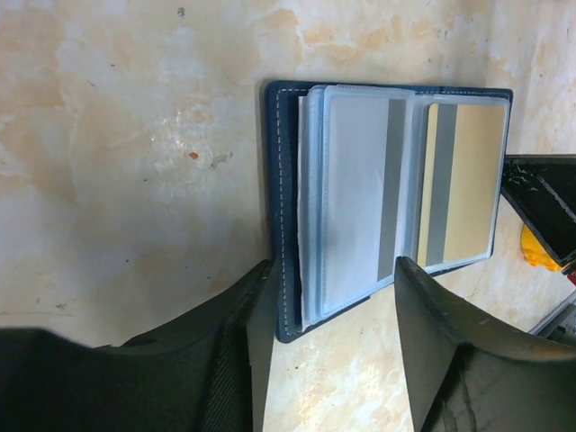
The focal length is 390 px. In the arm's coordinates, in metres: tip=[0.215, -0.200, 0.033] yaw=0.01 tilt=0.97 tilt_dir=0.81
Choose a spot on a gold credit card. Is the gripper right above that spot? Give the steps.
Gold credit card: at (465, 125)
Going straight down, the gripper lands at: (321, 261)
Error right in the image ≈ 0.096 m
Error up in the image ≈ 0.053 m
Image right, in the arm's axes = (cos(yaw), sin(yaw)) = (cos(0.01), sin(0.01)) = (1.000, 0.010)
Image up, in the arm's axes = (-sin(yaw), cos(yaw)) = (-0.010, 1.000)
Move = error right * image right + error up * image up = 0.096 * (1.000, 0.010) + 0.053 * (-0.010, 1.000) = (0.095, 0.054) m
Goal = tip + move = (0.215, -0.200) + (0.095, 0.054) = (0.310, -0.146) m
Distance to move = sqrt(0.095^2 + 0.054^2) = 0.109 m
Lined up (within 0.02 m)? 0.109 >= 0.02, so no
